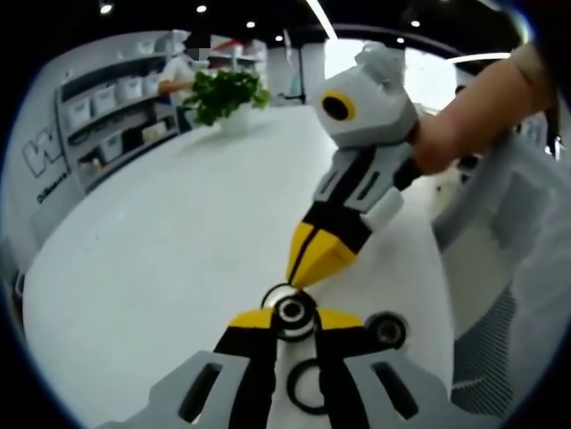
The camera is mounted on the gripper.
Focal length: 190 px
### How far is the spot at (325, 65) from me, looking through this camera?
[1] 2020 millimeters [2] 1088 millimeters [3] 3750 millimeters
[3]

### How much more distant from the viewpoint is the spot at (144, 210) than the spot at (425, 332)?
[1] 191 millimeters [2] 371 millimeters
[1]

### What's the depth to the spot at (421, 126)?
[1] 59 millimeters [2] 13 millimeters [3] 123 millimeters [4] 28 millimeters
[3]

